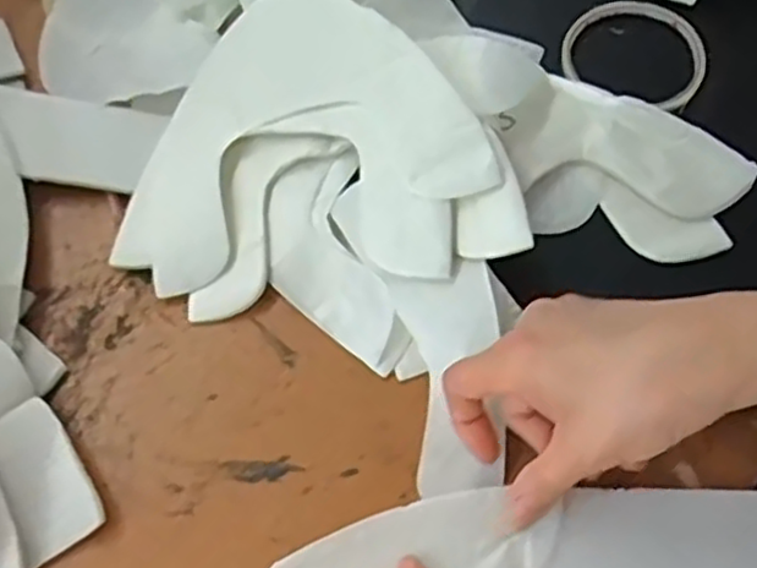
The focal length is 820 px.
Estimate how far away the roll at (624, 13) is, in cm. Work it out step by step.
Edge pixels: (567, 29), (706, 75)
Physical size ≈ 8.9 cm
Apparent size = √((706 - 567)² + (75 - 29)²) = 146 px
Distance from the camera = focal length · physical size / apparent size = 820 · 8.9 / 146 = 50.0 cm
